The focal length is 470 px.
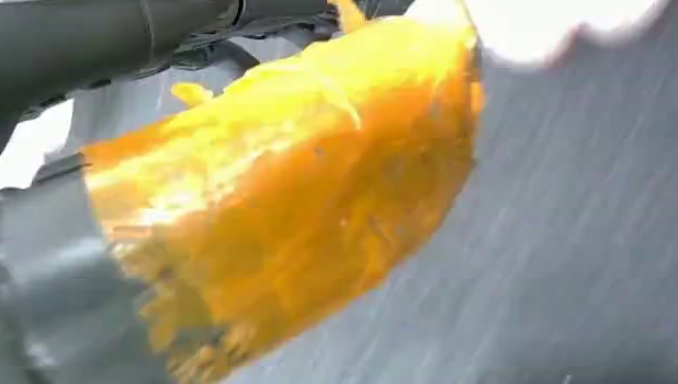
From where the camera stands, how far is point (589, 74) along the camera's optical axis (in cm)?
59.0

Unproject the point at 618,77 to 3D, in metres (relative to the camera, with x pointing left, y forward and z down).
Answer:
(-0.334, 0.575, -0.138)

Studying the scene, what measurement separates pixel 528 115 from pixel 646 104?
0.129m

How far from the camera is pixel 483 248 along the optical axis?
0.651m

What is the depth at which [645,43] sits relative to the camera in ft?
1.843

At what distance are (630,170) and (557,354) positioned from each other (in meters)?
0.240

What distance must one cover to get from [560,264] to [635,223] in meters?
0.097

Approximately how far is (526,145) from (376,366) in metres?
0.389

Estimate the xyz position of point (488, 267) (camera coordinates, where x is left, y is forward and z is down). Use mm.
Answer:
(-200, 647, 101)

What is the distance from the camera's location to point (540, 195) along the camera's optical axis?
0.617 metres

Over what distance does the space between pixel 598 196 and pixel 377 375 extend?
400mm

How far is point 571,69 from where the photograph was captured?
0.602m

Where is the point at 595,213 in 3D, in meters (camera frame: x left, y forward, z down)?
(-0.309, 0.585, 0.026)

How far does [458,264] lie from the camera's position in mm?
668

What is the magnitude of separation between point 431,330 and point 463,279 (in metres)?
0.090

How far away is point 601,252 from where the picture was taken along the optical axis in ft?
1.903

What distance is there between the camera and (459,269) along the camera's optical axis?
0.667 metres

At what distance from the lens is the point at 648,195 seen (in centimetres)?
55.9
